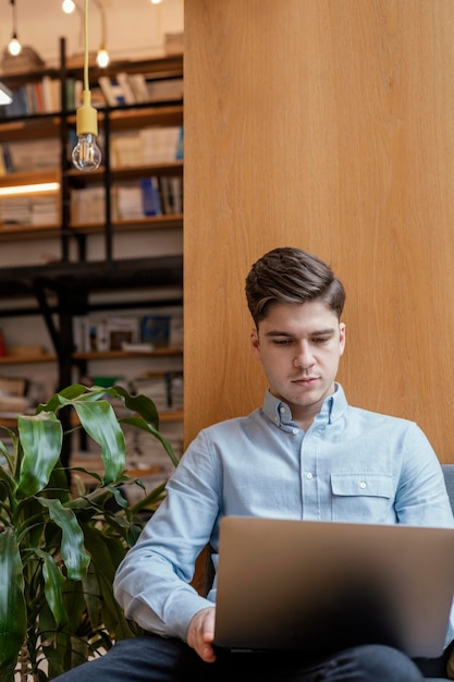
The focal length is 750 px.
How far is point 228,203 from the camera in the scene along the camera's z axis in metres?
1.91

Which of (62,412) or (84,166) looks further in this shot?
(62,412)

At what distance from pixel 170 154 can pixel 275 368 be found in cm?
327

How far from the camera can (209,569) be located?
1.62 meters

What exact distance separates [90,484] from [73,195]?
177 cm

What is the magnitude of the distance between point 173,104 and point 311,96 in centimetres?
279

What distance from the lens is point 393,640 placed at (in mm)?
1072

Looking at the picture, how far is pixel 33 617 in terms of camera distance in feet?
5.66

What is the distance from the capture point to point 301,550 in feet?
3.37

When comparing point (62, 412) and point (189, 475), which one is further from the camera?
point (62, 412)

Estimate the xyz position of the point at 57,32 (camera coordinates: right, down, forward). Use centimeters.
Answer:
(-113, -206, 499)

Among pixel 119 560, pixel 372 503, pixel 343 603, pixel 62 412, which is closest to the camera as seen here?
pixel 343 603

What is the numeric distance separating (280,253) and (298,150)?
1.45ft

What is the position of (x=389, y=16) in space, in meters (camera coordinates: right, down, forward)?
(0.41, -0.81, 1.87)

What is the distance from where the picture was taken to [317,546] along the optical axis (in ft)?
3.36

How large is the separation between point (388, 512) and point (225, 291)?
705mm

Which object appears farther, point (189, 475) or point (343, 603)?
point (189, 475)

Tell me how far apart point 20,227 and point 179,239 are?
3.29 ft

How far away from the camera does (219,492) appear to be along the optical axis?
1557 millimetres

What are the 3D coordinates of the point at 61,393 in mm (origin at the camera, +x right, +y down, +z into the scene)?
(-386, 123, 1744)

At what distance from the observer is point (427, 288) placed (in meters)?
1.80

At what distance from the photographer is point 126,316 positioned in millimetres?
4648

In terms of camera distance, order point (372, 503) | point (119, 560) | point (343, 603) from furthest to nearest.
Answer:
point (119, 560)
point (372, 503)
point (343, 603)
